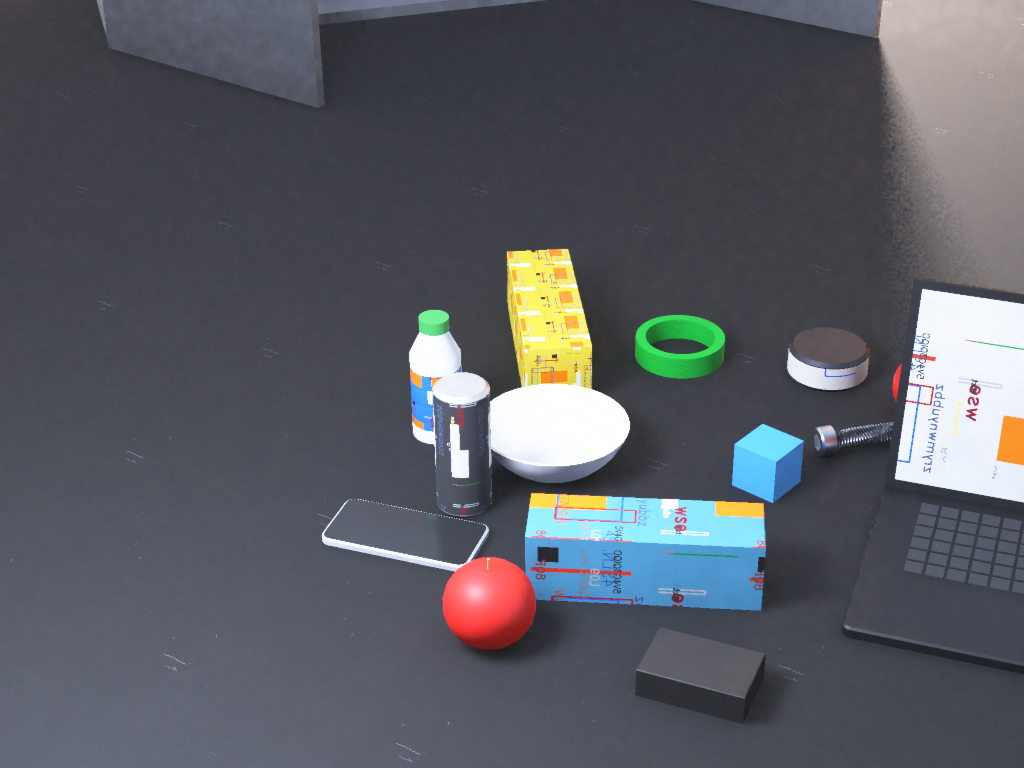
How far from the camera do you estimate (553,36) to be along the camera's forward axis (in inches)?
110.21

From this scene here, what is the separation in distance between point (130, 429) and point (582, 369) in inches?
18.50

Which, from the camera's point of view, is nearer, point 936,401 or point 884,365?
point 936,401

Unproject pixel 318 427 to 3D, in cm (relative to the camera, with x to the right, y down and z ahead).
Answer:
(-19.9, 4.5, 183.2)

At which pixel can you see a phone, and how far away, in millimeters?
(405,534), 1657 millimeters

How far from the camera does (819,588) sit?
1594mm

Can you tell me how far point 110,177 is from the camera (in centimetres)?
236.3

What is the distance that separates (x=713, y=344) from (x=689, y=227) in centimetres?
33.4

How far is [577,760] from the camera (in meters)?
1.410

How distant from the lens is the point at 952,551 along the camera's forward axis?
1.619 metres

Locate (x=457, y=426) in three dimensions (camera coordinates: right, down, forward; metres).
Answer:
(-0.050, 0.039, 1.635)

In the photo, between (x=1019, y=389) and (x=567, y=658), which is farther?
(x=1019, y=389)

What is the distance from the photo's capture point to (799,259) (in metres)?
2.141

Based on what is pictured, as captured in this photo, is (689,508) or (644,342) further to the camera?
(644,342)

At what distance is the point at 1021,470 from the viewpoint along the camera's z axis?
5.448 ft

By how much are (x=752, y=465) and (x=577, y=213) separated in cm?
64.0

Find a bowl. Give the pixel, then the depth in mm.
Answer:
(556, 431), 1805 mm

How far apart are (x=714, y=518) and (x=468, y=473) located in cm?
24.1

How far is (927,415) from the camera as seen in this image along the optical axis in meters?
1.675
